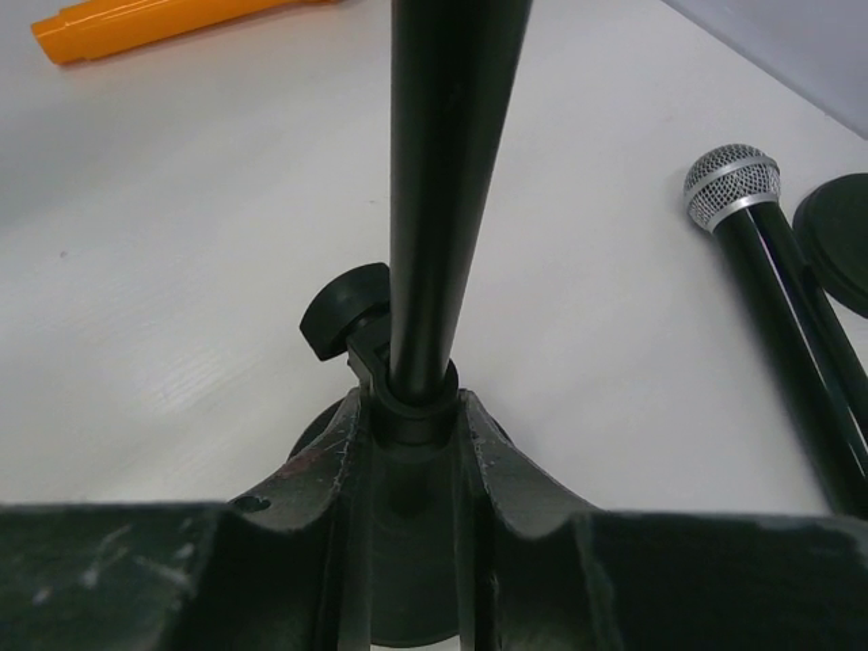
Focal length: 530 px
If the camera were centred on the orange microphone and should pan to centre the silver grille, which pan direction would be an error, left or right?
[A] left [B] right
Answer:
A
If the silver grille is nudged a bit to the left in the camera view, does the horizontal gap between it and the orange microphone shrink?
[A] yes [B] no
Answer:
A
